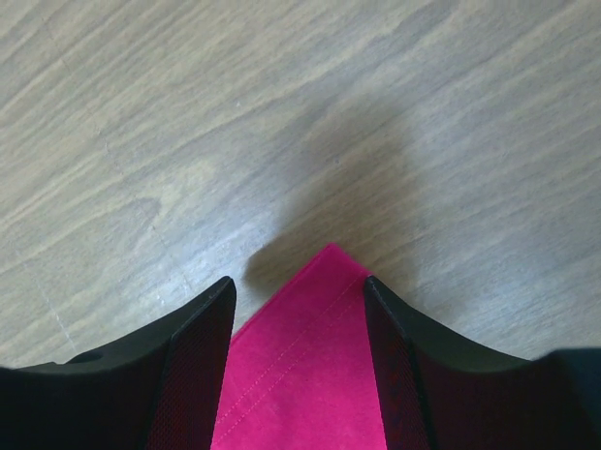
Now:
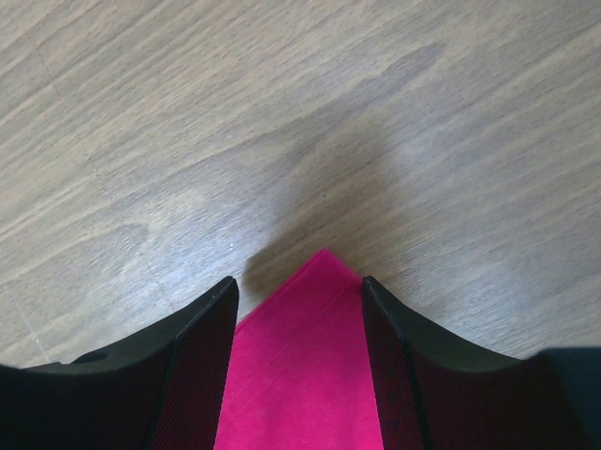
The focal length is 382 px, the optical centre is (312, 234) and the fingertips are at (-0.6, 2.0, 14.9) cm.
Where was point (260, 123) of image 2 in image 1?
[269, 89]
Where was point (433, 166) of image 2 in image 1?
[450, 126]
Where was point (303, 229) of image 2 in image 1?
[316, 197]
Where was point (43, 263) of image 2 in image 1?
[59, 240]
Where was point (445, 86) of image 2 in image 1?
[461, 41]
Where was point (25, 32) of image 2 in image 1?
[33, 7]
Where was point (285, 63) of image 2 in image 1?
[293, 25]
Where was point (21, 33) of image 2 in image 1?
[30, 8]
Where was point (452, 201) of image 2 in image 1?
[470, 164]
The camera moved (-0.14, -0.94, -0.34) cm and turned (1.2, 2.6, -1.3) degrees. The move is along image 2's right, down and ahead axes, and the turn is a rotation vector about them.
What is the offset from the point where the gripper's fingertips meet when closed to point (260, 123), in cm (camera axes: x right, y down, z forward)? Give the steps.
Same point in image 1: (269, 89)
Lens distortion: small
With the camera's turn undone = (269, 89) rotated by (-1.2, -2.6, 1.3) degrees = (255, 96)
Shift in y = 96 − 123 = -27 px
Pixels from centre = 96 − 234 = -138 px
Depth = (focal length × move down − pixels from centre × move ahead) / shift = (382 × (-0.94) − (-138) × (-0.34)) / (-27) = (-359.08 − 46.92) / (-27) = -406 / (-27) = 15.0 cm
Right of the camera = (x − centre x) × depth / focal length = (260 − 312) × 15.0 / 382 = -2.0 cm
Down from the camera = (y − centre y) × depth / focal length = (123 − 234) × 15.0 / 382 = -4.4 cm
From the fingertips = (right, down, depth) − fingertips = (-2.0, -4.4, 15.0) − (-0.6, 2.0, 14.9) = (-1.4, -6.4, 0.1) cm
Would closing now pinch that exact spot? no
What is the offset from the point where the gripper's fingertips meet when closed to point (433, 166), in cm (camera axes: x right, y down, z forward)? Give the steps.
Same point in image 1: (450, 126)
Lens distortion: small
With the camera's turn undone = (450, 126) rotated by (-1.2, -2.6, 1.3) degrees = (432, 139)
Shift in y = 139 − 166 = -27 px
Pixels from centre = 139 − 234 = -95 px
Depth = (focal length × move down − pixels from centre × move ahead) / shift = (382 × (-0.94) − (-95) × (-0.34)) / (-27) = (-359.08 − 32.3) / (-27) = -391.38 / (-27) = 14.5 cm
Right of the camera = (x − centre x) × depth / focal length = (433 − 312) × 14.5 / 382 = 4.6 cm
Down from the camera = (y − centre y) × depth / focal length = (166 − 234) × 14.5 / 382 = -2.6 cm
From the fingertips = (right, down, depth) − fingertips = (4.6, -2.6, 14.5) − (-0.6, 2.0, 14.9) = (5.2, -4.6, -0.4) cm
Would closing now pinch that exact spot? no
